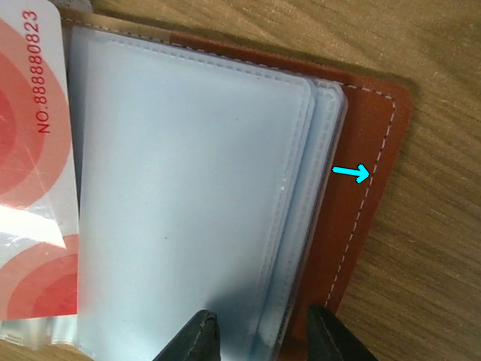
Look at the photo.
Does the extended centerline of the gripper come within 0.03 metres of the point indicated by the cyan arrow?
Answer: no
